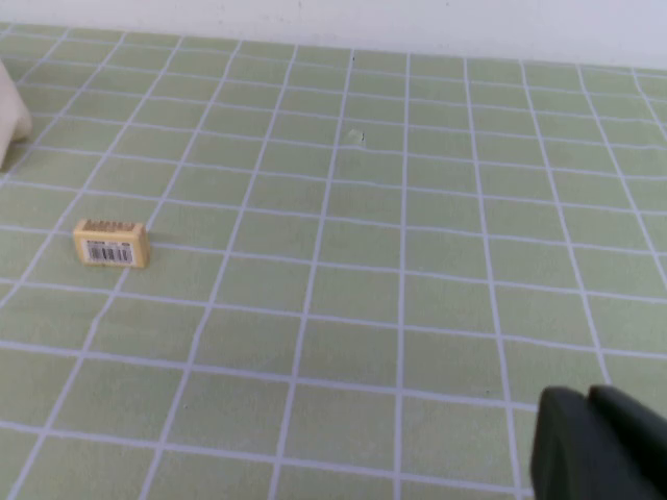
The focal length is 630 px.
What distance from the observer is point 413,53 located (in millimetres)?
560

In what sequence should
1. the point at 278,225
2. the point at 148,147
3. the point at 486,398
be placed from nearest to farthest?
1. the point at 486,398
2. the point at 278,225
3. the point at 148,147

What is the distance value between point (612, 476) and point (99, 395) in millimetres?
244

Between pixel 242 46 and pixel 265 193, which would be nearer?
pixel 265 193

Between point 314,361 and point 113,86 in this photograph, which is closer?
point 314,361

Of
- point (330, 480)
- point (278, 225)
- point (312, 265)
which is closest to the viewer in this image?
point (330, 480)

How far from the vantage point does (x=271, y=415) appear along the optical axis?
0.28 m

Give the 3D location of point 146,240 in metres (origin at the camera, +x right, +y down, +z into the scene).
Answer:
(-0.100, -0.013, 0.341)

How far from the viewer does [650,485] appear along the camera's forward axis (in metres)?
0.09

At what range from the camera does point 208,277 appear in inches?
13.43

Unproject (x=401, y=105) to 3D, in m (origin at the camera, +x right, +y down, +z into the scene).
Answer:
(0.055, -0.123, 0.492)

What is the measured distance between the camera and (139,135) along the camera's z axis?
0.43 meters

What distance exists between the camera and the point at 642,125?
1.619ft

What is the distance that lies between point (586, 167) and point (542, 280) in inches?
5.16

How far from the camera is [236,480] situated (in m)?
0.26

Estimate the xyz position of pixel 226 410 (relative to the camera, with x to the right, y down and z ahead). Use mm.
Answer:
(-46, 65, 281)

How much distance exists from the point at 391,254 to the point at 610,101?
276 millimetres

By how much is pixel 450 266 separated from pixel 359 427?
0.398 ft

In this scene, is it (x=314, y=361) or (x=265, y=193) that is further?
(x=265, y=193)

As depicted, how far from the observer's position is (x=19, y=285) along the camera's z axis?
12.89 inches

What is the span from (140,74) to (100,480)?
343mm

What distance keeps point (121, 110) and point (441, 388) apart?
0.31 metres

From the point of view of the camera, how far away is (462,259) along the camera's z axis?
1.200 ft
